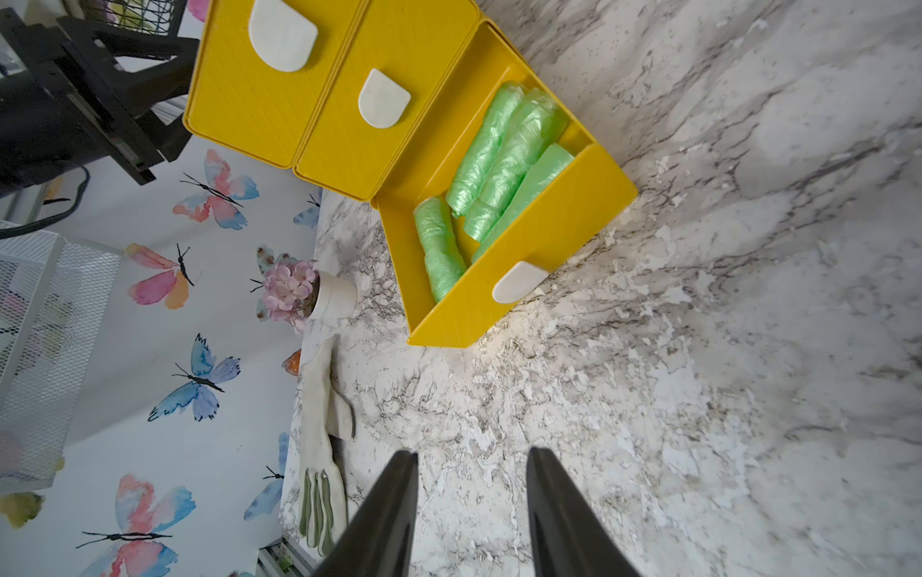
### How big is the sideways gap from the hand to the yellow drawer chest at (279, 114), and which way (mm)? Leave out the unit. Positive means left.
142

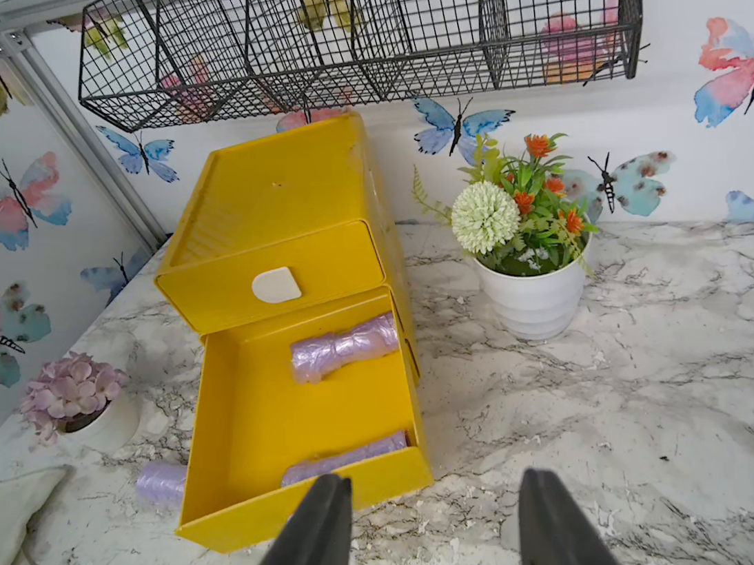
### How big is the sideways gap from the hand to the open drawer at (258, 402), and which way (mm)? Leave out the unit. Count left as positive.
163

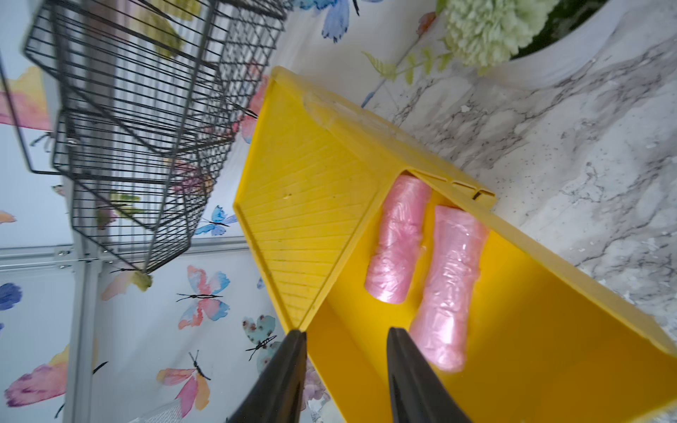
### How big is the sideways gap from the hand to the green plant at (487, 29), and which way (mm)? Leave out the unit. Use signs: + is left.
-93

